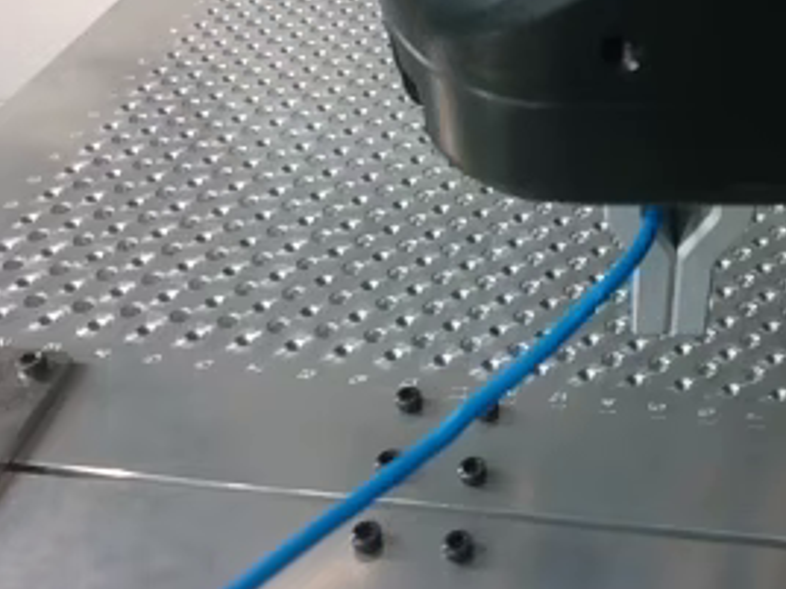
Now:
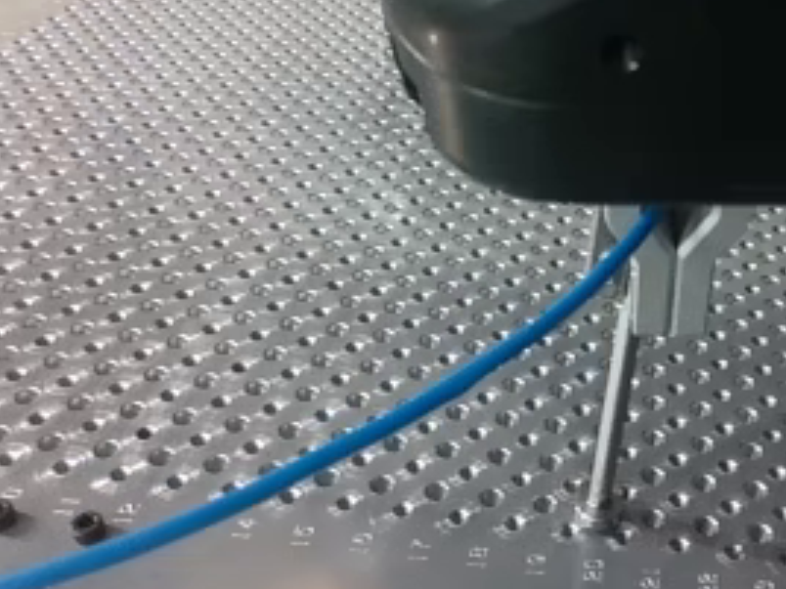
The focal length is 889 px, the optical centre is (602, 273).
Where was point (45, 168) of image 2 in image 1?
[313, 106]
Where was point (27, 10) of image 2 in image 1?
out of view
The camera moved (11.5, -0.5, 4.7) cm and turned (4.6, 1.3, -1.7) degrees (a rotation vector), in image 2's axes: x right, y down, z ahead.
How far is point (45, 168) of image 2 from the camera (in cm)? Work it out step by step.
Same point in image 1: (313, 106)
Lens distortion: small
With the camera's turn undone = (313, 106) rotated by (-4.6, -1.3, 1.7) degrees = (298, 169)
Parallax in x = 298 - 45 = 253 px
Pixels from centre = 298 - 602 = -304 px
Depth = (focal length × move right - pixels from centre × move ahead) / parallax = (889 × 11.5 - (-304) × 4.7) / 253 = (10223.5 - (-1428.8)) / 253 = 11652.3 / 253 = 46.1 cm
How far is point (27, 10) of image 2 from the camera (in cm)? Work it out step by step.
Same point in image 1: out of view, so can't triangulate
Depth ≈ 60.7 cm
